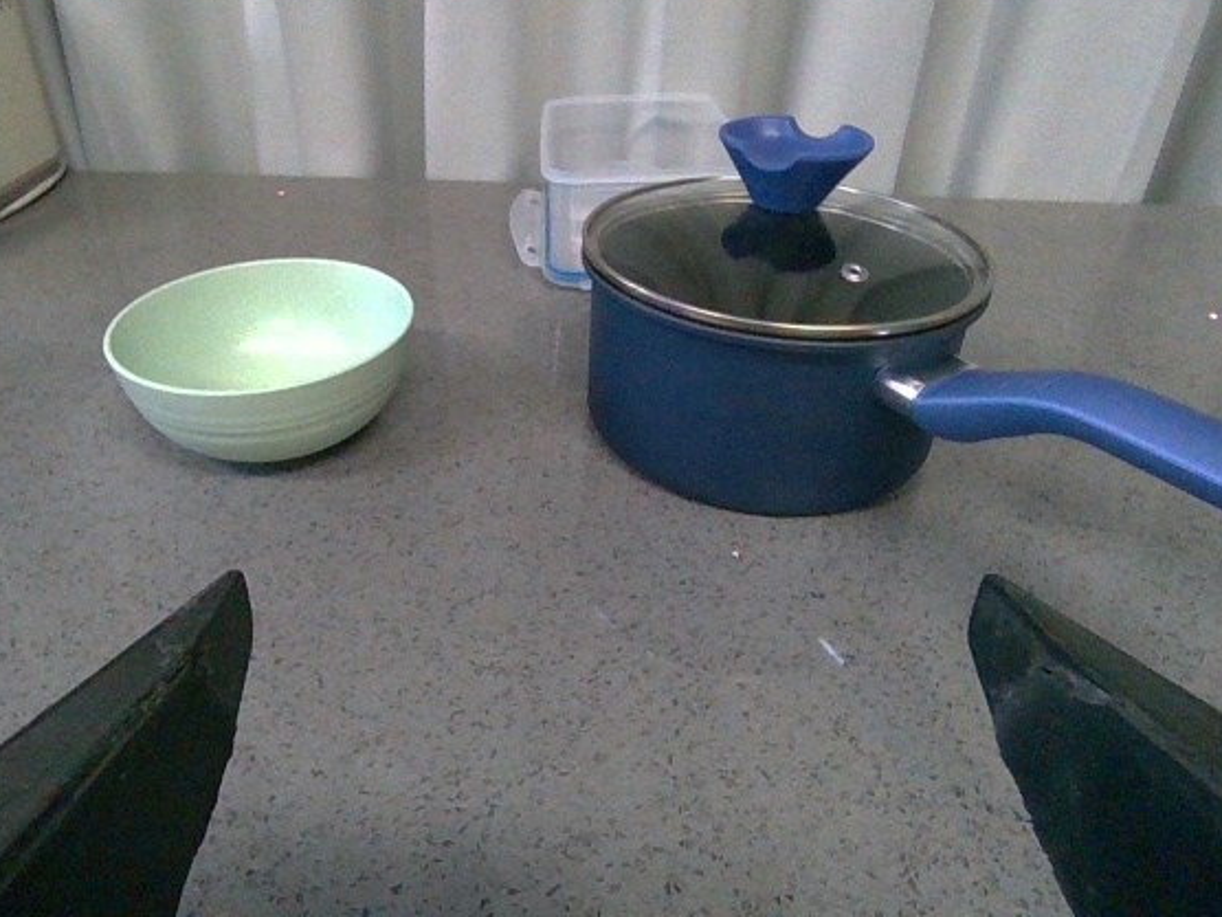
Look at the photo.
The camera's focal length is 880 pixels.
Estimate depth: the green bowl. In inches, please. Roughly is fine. 18
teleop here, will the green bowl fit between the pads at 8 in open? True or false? True
